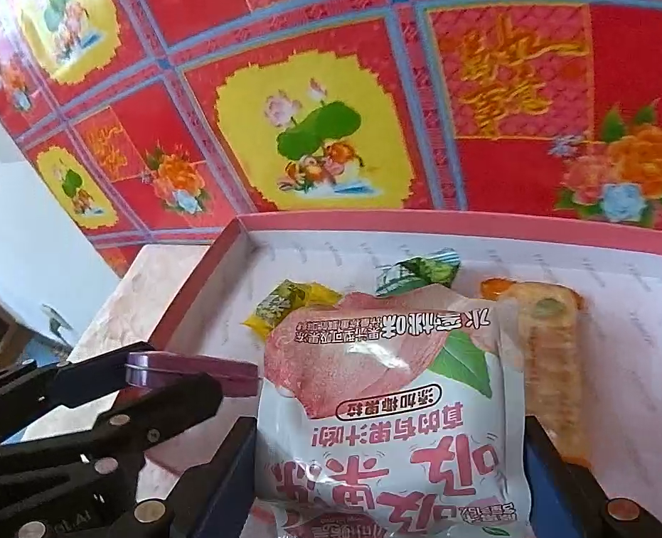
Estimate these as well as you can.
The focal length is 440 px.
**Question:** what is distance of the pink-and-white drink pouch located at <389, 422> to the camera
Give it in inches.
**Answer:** 3.8 inches

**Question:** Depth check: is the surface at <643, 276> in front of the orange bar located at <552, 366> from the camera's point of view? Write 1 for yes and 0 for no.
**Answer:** 0

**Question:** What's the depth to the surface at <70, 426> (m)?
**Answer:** 0.270 meters

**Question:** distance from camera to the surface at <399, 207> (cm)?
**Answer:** 24.7 centimeters

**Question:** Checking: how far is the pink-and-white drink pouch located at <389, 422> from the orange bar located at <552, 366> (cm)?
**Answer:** 10.0 centimeters

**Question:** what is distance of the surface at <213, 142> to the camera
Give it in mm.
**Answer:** 266 millimeters

